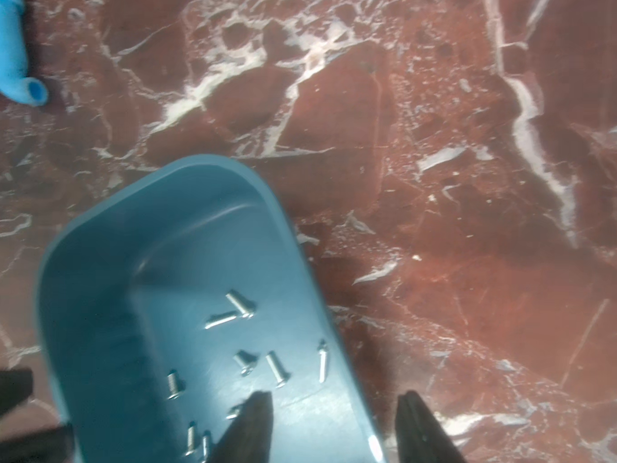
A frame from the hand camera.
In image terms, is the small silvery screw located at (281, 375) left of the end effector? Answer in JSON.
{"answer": true}
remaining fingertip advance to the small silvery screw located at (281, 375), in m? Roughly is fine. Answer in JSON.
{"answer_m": 0.09}
